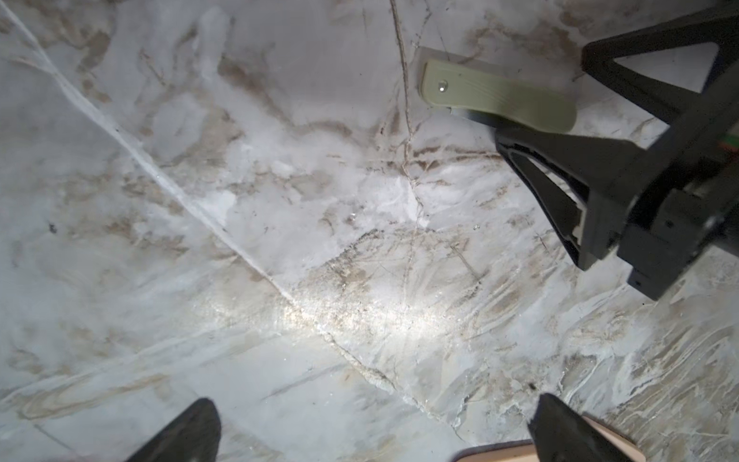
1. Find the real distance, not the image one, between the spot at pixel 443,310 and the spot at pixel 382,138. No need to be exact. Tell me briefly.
Roughly 11 cm in a straight line.
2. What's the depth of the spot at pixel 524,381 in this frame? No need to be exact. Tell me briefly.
About 25 cm from the camera.
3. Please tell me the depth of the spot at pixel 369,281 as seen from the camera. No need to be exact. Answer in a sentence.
The depth is 20 cm.
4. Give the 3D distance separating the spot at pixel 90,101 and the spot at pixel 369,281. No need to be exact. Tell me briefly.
Straight line: 16 cm.
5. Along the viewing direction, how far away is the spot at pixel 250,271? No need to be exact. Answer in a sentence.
The depth is 18 cm.
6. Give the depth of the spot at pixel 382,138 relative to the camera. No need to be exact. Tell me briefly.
Somewhere near 18 cm.
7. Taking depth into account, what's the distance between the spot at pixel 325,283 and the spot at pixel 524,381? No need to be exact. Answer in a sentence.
It comes to 18 cm.
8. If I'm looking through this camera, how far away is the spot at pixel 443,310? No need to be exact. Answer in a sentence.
I'd say 22 cm.
